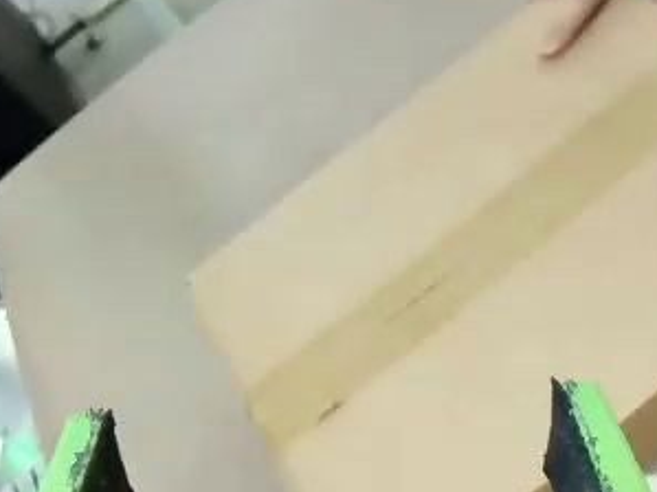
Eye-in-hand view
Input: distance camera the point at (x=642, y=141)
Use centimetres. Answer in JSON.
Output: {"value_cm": 41.3}
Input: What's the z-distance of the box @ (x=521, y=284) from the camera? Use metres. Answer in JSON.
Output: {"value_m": 0.403}
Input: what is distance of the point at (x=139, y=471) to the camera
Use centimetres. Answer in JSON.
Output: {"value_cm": 57.7}
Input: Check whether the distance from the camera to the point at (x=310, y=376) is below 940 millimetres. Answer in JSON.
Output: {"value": true}
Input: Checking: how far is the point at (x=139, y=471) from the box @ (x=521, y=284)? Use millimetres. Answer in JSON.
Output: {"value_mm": 334}
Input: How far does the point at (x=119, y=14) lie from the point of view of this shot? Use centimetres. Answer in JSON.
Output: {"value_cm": 263.9}
